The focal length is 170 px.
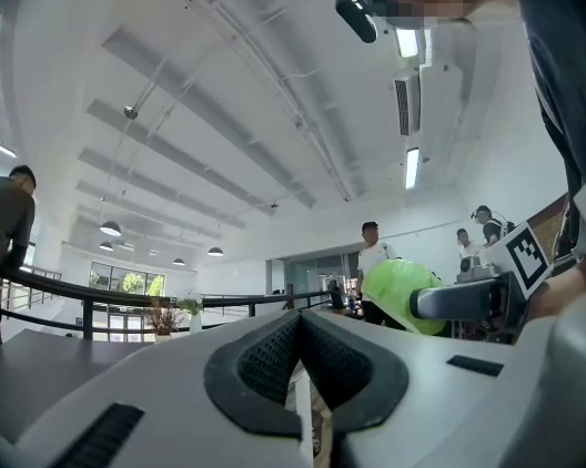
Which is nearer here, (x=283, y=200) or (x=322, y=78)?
(x=322, y=78)

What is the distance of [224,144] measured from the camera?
2.959m

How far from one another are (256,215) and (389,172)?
4.320 m

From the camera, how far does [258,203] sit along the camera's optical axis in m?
5.111

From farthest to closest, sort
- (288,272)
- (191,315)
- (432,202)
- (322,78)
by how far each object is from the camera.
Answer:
(288,272), (432,202), (322,78), (191,315)

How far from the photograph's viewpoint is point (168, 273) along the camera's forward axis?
6.202 meters

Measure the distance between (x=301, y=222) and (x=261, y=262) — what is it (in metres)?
1.978

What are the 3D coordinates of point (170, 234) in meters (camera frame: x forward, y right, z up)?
(6.062, -5.046, -0.045)

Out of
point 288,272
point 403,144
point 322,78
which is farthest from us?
point 288,272

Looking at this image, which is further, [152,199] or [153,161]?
[152,199]

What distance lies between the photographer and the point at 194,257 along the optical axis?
6704 mm

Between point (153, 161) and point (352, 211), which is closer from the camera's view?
point (153, 161)

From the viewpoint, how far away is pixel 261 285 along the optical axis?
555.0cm

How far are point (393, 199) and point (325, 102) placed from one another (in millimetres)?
3159

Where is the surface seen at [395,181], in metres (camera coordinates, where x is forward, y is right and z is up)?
(3.763, 2.632, 1.353)

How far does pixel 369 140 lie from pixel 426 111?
112.7cm

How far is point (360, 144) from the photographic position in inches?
110.18

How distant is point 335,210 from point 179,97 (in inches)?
176.02

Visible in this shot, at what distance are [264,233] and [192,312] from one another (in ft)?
17.015

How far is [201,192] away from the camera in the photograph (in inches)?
173.43

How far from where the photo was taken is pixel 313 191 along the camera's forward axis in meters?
4.413

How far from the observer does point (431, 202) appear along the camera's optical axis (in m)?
3.482

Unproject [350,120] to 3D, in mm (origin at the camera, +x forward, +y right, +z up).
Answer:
(2315, 920, 1857)
